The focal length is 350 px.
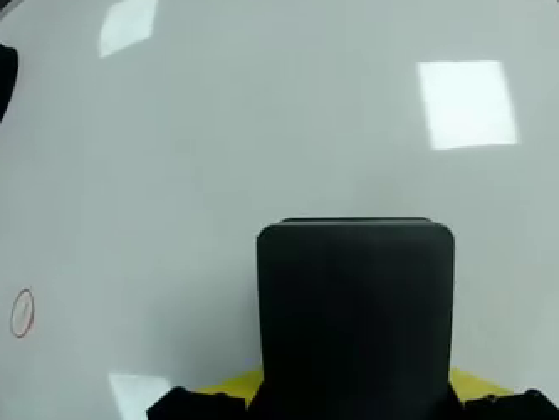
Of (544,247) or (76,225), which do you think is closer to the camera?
(544,247)

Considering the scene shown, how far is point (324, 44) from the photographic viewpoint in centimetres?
14.3

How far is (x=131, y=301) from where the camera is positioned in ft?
0.508

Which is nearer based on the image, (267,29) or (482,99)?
(482,99)

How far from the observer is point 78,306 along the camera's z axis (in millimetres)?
164

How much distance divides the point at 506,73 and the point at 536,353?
4.89 inches

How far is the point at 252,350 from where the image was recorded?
0.139 metres

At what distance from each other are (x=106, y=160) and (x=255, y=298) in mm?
103

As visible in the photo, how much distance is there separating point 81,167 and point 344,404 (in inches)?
6.67

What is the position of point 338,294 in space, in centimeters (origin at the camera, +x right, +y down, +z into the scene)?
(1.3, 1.9, 7.9)

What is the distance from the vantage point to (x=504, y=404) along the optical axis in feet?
0.206

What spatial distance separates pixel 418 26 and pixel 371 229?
0.362 ft

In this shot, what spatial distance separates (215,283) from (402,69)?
118 mm

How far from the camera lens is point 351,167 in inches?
5.33

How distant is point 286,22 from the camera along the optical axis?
148mm

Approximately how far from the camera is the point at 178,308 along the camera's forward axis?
0.487 feet

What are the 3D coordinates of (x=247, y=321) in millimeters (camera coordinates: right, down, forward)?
(-14, 45, 140)

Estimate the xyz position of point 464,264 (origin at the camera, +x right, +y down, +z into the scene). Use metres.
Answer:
(0.071, 0.021, 0.122)

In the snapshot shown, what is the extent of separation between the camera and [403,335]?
0.076 meters

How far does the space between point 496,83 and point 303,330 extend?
0.128m

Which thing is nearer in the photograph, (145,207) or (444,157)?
(444,157)
